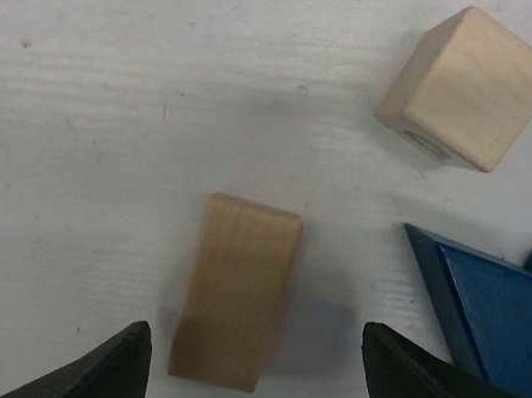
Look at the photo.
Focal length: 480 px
whats the distance gripper tips -> the beige cube at pixel <473, 85> -> 8.9 cm
how far ahead of the gripper tips is the plain rectangular tan wood block at pixel <247, 239> along its axis -> 1.3 cm
The distance from the gripper fingertips to the dark blue wooden block at pixel <526, 327> is what? -> 7.9 cm
what sideways move puts the gripper in line with the plain rectangular tan wood block at pixel <247, 239>? -> 0.3 cm to the left
